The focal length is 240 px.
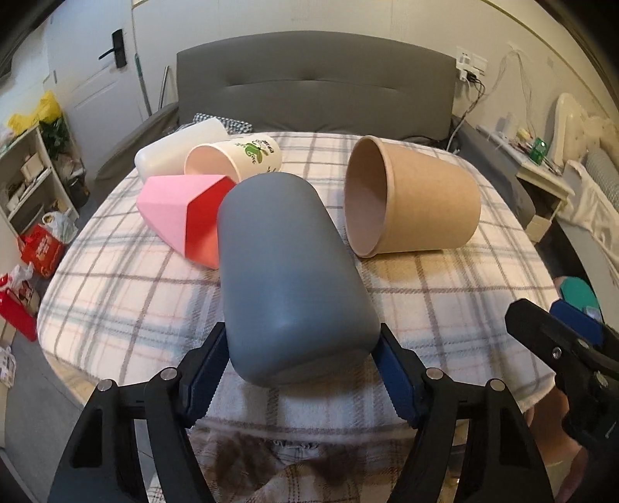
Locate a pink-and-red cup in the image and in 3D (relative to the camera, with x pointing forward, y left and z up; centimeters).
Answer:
[181,216], at (13.2, 7.3, 3.0)

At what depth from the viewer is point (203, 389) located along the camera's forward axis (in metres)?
0.074

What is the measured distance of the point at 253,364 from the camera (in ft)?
0.270

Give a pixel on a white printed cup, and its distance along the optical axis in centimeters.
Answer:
[231, 158], 16.7 centimeters

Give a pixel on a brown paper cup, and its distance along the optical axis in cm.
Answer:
(409, 197), 12.4 cm

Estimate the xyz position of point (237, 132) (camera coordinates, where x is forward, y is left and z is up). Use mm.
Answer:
(780, 238, 500)

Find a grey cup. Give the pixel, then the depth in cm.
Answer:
[286, 266], 9.3 cm

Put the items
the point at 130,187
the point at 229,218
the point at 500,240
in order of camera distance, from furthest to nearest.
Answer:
the point at 130,187, the point at 500,240, the point at 229,218

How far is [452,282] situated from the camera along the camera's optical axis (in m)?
0.166

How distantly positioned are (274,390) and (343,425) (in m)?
0.043

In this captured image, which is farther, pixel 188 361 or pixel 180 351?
pixel 180 351

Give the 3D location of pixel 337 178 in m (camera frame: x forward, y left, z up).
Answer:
(0.258, -0.042, 0.099)

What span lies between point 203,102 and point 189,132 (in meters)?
0.835

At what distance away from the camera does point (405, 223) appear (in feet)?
0.432

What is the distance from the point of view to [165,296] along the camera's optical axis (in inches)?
6.25

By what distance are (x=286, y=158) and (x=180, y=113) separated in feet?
2.992

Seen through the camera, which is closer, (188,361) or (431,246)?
(188,361)

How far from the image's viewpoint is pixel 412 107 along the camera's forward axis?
0.697 m

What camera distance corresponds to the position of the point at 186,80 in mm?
701

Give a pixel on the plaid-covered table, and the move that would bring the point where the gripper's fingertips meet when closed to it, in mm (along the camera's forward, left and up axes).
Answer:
[444,293], offset (29, -111, 13)

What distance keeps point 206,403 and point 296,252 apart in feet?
0.230

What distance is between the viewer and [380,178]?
167mm
